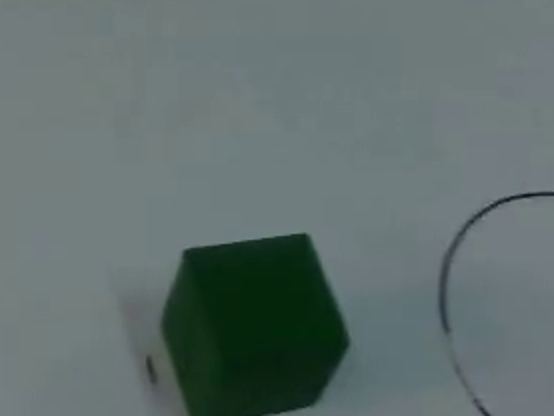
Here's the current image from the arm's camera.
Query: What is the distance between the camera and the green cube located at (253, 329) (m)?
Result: 0.416 metres, roughly.
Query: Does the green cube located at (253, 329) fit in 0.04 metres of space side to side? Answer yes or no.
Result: no
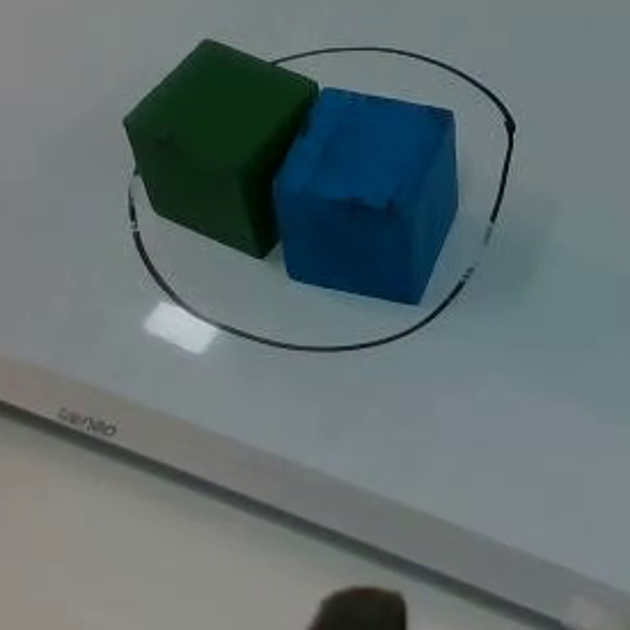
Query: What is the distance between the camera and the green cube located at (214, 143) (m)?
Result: 0.470 metres, roughly.
